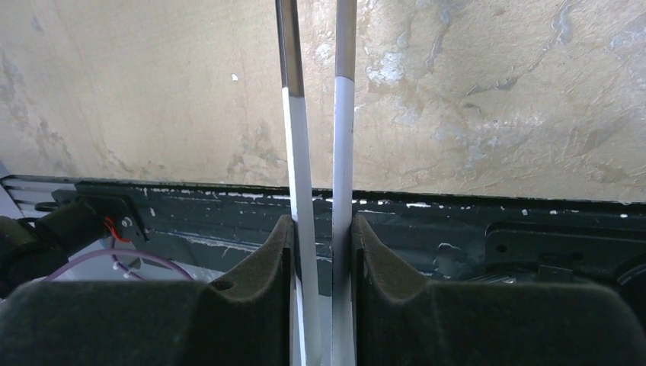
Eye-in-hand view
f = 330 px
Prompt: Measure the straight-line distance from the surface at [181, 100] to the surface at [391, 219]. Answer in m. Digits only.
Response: 0.212

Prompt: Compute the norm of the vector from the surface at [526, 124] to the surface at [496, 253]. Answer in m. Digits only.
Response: 0.089

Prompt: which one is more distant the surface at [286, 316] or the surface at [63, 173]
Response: surface at [63, 173]

